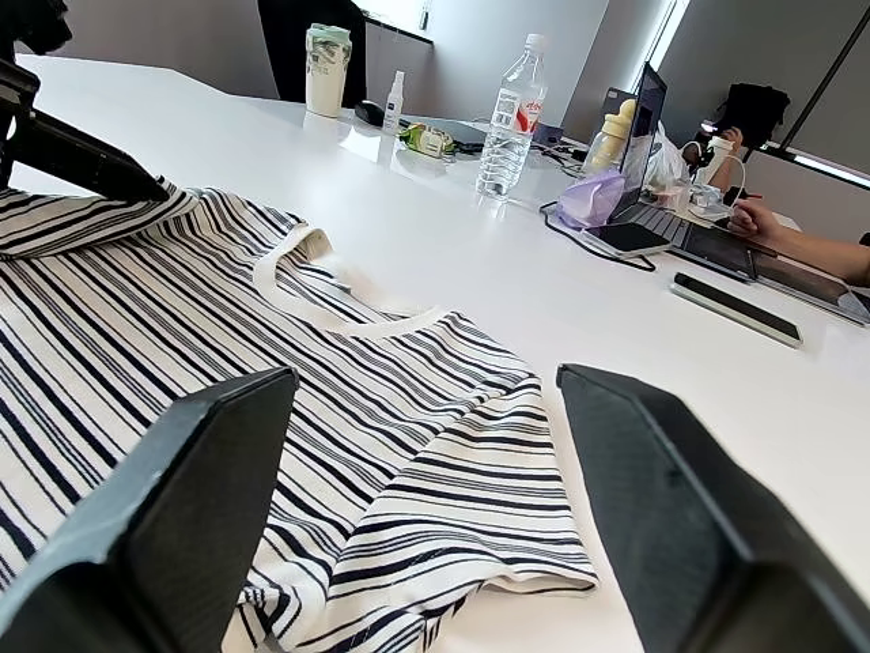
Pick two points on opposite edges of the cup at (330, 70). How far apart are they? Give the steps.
Real span: about 8.0 cm
Edge pixels: (306, 70), (345, 70)
Apparent span = 345 - 306 = 39 px
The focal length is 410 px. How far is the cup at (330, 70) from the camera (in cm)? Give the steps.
Depth = focal length * real span / apparent span = 410 * 8.0 / 39 = 84.1 cm
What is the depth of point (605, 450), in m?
0.079
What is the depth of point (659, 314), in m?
0.486
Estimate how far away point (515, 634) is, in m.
0.174
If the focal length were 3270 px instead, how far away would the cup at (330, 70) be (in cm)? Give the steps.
Depth = focal length * real span / apparent span = 3270 * 8.0 / 39 = 670.8 cm
